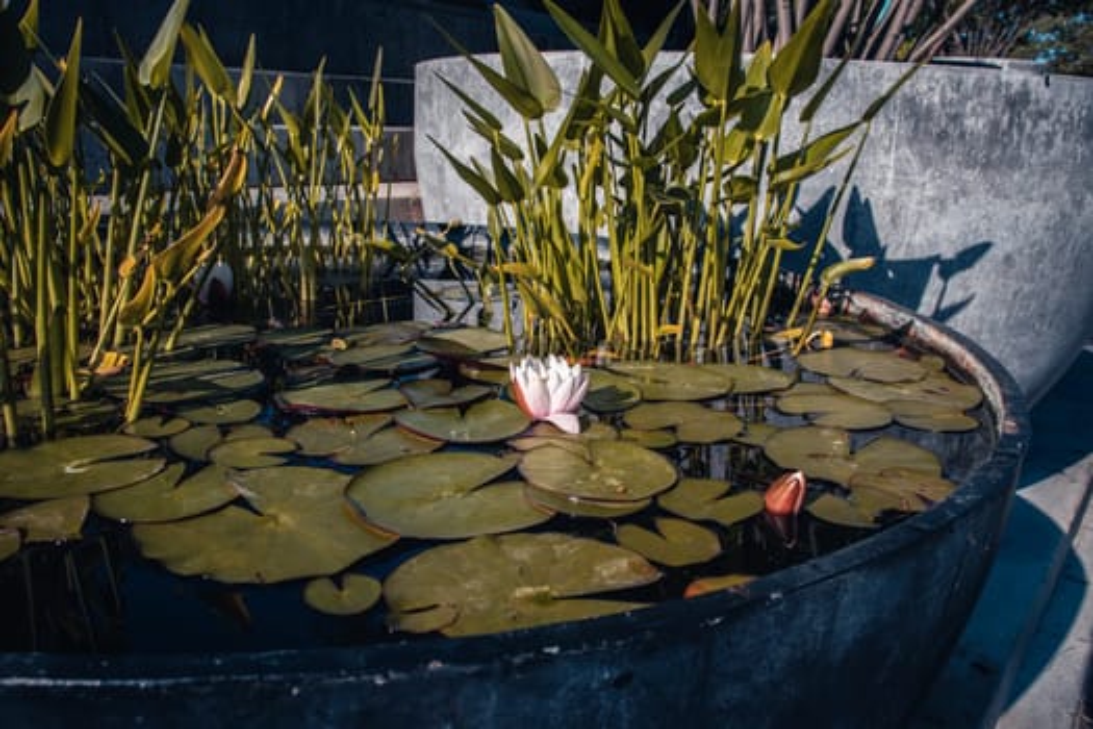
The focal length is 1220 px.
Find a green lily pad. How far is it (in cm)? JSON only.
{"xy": [511, 584], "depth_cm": 105.5}
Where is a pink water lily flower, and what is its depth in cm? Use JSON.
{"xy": [550, 390], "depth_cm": 130.4}
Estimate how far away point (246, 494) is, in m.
1.17
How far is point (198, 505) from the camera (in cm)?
115.7
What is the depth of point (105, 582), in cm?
106.4
